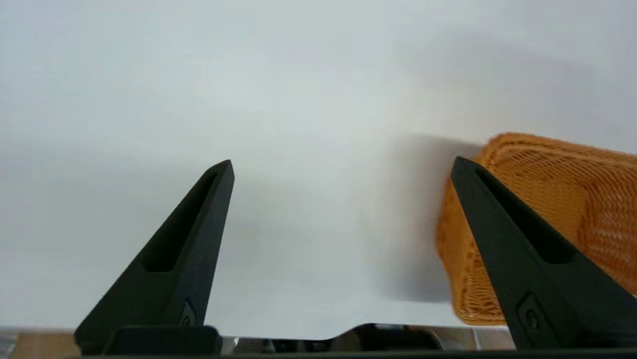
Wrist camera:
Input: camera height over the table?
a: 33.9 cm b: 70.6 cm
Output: a
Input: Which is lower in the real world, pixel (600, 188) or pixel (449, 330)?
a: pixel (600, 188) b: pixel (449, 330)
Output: b
